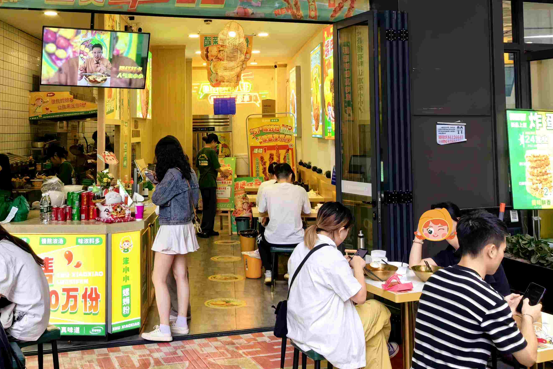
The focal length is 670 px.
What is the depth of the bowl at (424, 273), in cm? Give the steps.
Endpoints: (410, 268), (440, 268)
Actual span ≈ 18.5 cm
Span in pixels = 440 − 410 = 30 px
Depth = focal length × actual span ÷ span in pixels = 670 × 18.5 ÷ 30 = 413.2 cm
